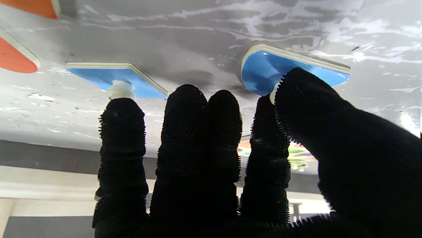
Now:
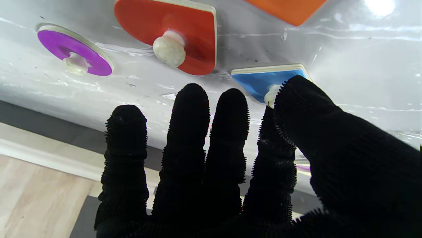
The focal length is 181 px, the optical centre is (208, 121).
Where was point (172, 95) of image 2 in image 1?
[39, 95]
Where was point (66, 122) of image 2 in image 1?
out of view
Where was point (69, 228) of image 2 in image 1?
out of view
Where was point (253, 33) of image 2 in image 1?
[36, 27]
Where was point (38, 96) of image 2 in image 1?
out of view
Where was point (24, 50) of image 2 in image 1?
out of view
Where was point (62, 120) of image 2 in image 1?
out of view
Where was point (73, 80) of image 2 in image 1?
out of view
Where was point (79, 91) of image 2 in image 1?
out of view
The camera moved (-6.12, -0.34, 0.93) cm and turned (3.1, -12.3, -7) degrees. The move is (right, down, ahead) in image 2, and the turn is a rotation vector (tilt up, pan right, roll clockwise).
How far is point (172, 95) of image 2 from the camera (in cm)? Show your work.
Same point in image 1: (39, 95)
Lens distortion: small
Without the rotation = (39, 95) rotated by (-3.1, 12.3, 7) degrees = (104, 93)
Shift in x = 104 - 172 = -68 px
Pixels from centre = 104 - 208 = -104 px
Depth = (focal length * move right - pixels from centre * move ahead) / shift = (181 * (-6.12) - (-104) * 0.93) / (-68) = (-1107.72 - (-96.72)) / (-68) = -1011 / (-68) = 14.9 cm
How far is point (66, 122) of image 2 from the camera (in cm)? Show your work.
Same point in image 1: out of view, so can't triangulate
Estimated depth ~ 44.0 cm
